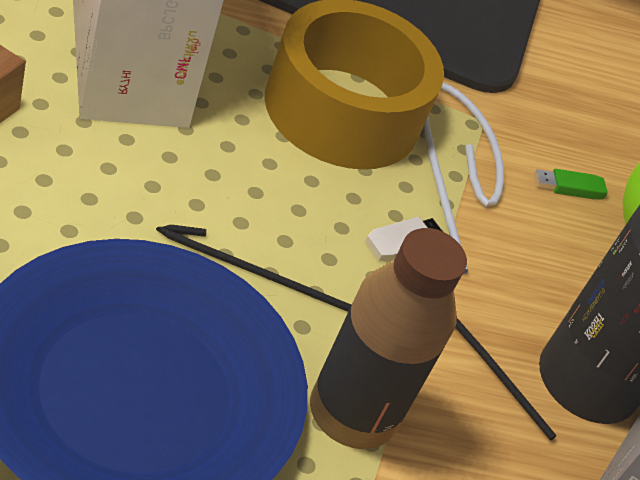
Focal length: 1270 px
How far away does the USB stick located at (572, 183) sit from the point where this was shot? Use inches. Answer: 31.5 inches.
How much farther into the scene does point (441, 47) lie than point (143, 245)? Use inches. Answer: Around 7.9 inches, I think.
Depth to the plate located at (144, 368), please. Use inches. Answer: Estimated at 24.6 inches.
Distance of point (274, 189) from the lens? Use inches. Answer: 29.0 inches.
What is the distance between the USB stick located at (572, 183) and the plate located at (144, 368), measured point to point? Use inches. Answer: My estimate is 12.5 inches.
